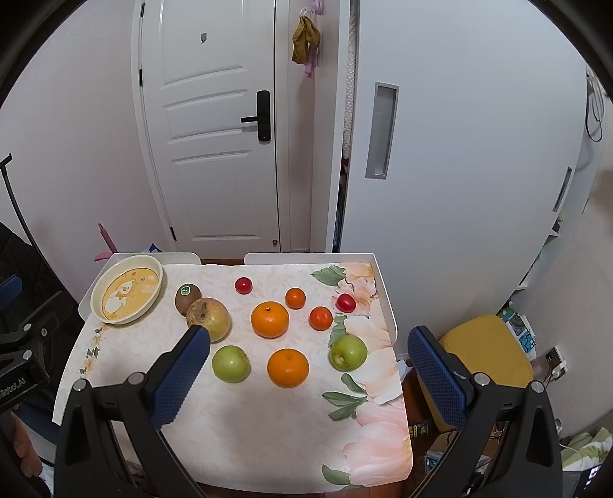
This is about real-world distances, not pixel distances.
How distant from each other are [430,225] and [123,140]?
4.663ft

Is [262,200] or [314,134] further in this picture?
[262,200]

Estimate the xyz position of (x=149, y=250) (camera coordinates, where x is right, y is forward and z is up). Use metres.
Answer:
(-0.980, 1.227, 0.067)

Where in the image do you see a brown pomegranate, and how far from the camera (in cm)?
(215, 312), 32.9 cm

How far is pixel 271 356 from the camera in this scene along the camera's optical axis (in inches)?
11.87

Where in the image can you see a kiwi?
(188, 298)

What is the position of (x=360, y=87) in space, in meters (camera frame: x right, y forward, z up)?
(0.094, 0.322, 0.305)

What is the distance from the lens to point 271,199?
4.298ft

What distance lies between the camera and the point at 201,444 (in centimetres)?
22.1

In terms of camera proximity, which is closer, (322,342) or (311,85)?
(322,342)

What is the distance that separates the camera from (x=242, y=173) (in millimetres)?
1194

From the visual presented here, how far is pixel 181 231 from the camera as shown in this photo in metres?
1.423

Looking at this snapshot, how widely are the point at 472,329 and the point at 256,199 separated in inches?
49.62

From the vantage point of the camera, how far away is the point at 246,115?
0.979 meters

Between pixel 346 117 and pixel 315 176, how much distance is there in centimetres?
62.3

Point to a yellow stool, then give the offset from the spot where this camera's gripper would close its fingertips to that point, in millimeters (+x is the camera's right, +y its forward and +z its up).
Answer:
(487,353), offset (654, 493, -297)

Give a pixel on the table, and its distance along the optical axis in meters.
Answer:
[245,421], 0.256 meters

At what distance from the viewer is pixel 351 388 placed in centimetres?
29.9

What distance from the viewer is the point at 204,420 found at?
0.250 m

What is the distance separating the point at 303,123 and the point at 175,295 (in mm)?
998

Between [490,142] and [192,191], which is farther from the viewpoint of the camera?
[192,191]

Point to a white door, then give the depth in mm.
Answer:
[218,126], 1007 mm
